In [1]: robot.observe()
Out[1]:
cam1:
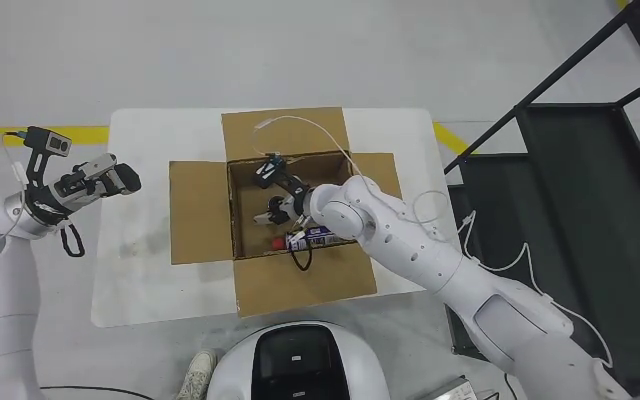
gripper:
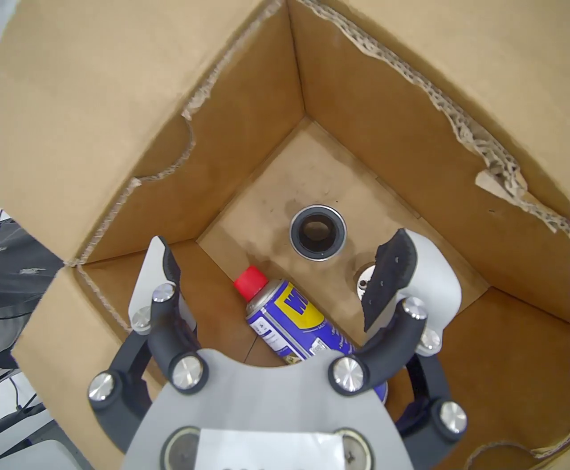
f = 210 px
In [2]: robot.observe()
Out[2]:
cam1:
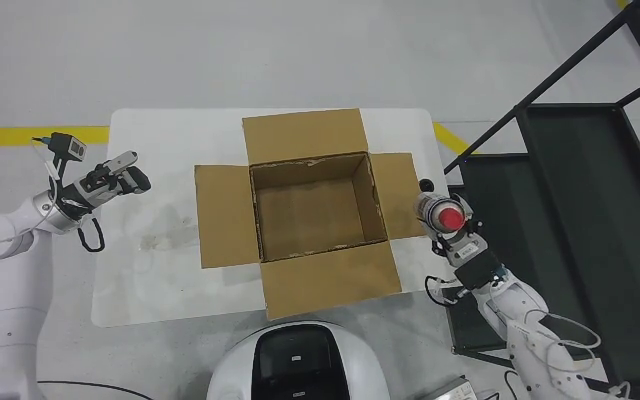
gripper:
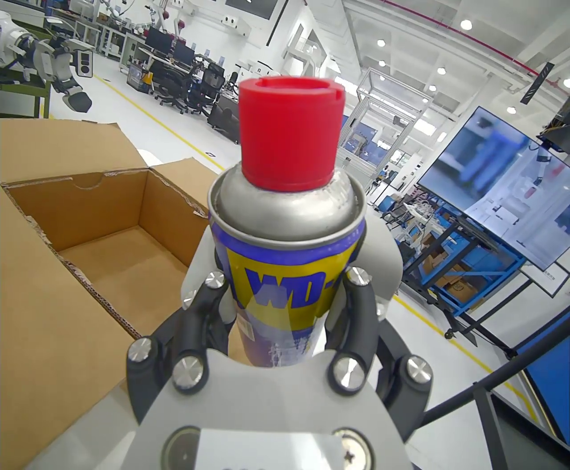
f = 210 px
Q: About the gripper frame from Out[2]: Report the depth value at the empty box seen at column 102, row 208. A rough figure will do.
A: ~0.40m.
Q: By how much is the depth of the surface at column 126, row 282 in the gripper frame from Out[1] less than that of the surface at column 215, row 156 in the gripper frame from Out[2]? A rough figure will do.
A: 2.94m.
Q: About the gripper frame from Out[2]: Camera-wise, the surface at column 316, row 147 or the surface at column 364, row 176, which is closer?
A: The surface at column 316, row 147.
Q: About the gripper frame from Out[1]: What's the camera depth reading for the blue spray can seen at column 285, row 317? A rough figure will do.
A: ~0.21m.
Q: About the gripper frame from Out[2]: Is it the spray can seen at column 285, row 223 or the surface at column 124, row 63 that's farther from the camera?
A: The surface at column 124, row 63.
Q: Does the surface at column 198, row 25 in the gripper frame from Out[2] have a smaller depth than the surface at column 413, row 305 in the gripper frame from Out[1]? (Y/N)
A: N.
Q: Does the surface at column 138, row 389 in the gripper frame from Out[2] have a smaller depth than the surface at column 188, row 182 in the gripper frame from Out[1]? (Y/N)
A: Y.
